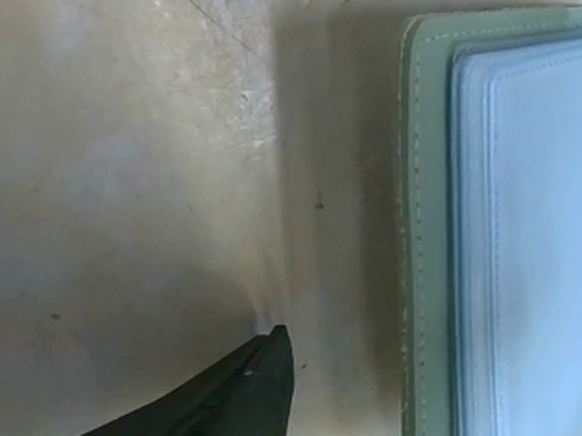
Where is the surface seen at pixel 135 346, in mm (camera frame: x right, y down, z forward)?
(-25, 22, 144)

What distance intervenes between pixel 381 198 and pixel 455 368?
37 millimetres

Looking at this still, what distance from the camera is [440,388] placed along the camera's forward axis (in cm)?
15.0

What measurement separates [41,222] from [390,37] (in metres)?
0.068

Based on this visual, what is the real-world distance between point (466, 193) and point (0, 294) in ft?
0.249

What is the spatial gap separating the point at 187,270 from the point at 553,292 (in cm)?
7.6

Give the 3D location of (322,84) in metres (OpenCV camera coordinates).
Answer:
(0.006, -0.024, 0.148)

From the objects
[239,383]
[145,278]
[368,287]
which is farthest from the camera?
[368,287]

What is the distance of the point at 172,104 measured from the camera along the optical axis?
0.447ft

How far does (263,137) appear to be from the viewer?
14.5cm

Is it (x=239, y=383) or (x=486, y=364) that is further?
(x=486, y=364)

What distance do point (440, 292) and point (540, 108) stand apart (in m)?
0.040

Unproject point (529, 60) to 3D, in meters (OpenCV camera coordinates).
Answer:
(0.044, -0.030, 0.144)

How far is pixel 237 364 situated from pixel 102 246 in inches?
1.17

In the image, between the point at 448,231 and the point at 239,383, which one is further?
the point at 448,231

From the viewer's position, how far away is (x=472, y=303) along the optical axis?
148 mm

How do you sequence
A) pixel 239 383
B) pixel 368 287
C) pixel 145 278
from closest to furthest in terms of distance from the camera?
pixel 239 383 < pixel 145 278 < pixel 368 287

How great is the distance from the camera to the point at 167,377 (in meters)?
0.148

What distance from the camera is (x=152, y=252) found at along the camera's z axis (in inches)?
5.55

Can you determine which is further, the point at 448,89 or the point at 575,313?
the point at 575,313

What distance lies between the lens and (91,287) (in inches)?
5.43

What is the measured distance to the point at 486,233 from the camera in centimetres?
14.6

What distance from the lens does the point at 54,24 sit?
0.412ft
